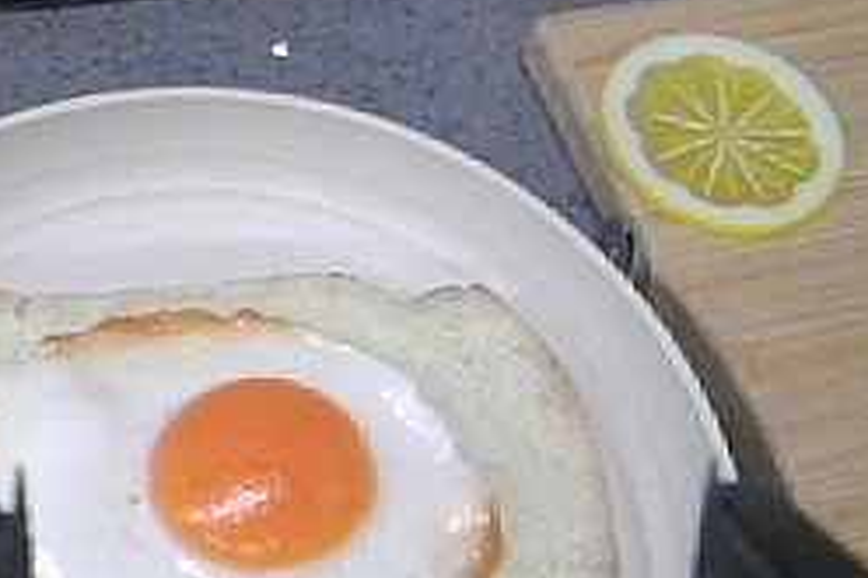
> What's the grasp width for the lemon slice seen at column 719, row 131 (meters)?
A grasp on the lemon slice seen at column 719, row 131 requires a jaw opening of about 0.058 meters.
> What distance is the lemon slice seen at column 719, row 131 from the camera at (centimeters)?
The camera is separated from the lemon slice seen at column 719, row 131 by 39.5 centimeters.
